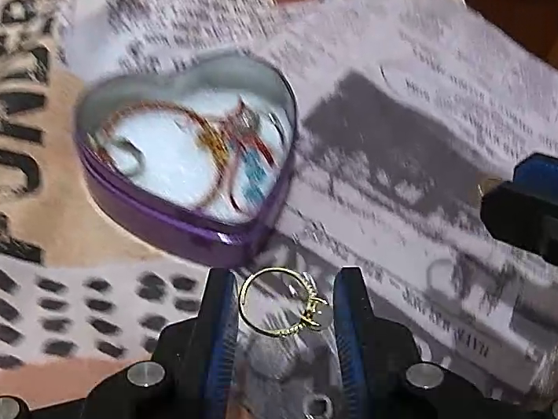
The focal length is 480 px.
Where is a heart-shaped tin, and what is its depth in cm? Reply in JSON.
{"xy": [189, 232], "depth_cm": 18.0}
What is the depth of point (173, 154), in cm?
20.3
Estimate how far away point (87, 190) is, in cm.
20.5
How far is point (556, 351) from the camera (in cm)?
17.3
